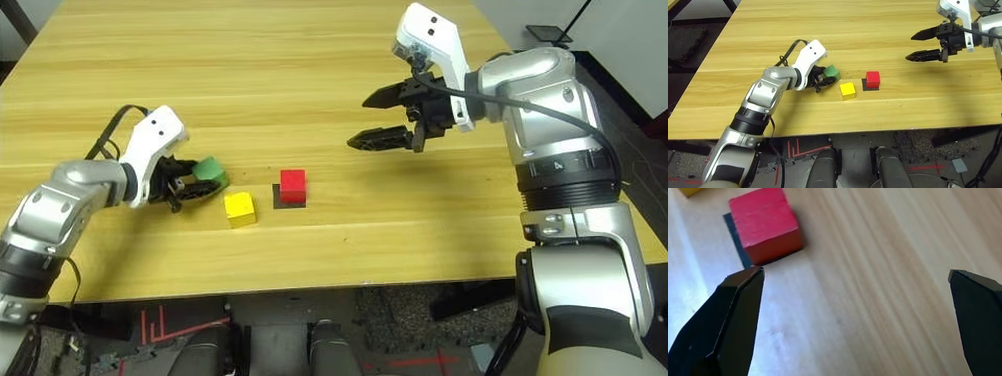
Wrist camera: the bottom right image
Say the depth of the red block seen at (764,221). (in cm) ~22.7 centimetres
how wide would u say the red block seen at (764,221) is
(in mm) ~41 millimetres
